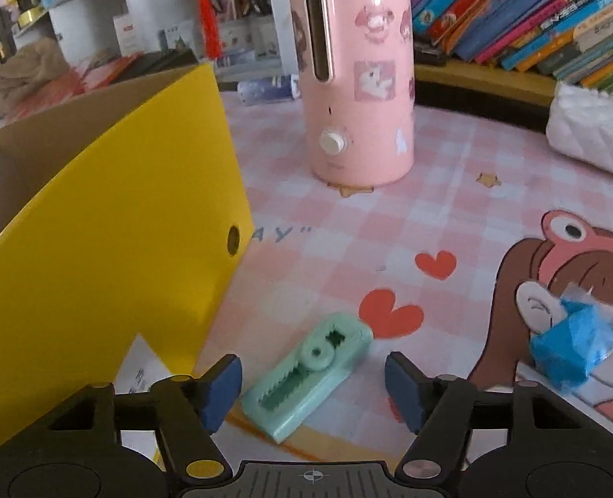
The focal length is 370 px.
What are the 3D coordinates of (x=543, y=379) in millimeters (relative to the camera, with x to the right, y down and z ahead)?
(111, 60, 139)

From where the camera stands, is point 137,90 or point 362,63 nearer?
point 137,90

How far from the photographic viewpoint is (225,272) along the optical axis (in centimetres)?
20.6

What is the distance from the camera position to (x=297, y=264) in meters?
0.217

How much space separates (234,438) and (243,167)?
0.759 feet

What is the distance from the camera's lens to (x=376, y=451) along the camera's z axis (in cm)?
13.1

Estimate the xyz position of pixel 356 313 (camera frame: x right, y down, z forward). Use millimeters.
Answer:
(26, 33, 186)

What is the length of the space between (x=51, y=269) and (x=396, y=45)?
0.715ft

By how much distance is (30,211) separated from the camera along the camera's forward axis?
0.269 ft

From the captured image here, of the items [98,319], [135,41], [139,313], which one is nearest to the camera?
[98,319]

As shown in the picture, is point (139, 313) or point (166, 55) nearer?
point (139, 313)

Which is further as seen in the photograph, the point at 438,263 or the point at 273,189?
the point at 273,189

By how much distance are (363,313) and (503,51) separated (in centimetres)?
38.8

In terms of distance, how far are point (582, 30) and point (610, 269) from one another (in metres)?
0.314

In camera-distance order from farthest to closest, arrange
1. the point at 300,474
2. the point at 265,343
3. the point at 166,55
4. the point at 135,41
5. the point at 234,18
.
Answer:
the point at 135,41 → the point at 234,18 → the point at 166,55 → the point at 265,343 → the point at 300,474

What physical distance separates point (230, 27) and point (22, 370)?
0.707m

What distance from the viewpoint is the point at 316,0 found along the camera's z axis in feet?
0.594

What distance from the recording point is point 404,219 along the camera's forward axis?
23.7 cm

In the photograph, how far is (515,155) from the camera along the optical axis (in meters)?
0.287

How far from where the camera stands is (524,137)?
31.1cm

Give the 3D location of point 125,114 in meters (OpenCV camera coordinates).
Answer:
(-0.108, -0.081, 0.191)

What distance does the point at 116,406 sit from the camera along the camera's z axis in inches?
3.18
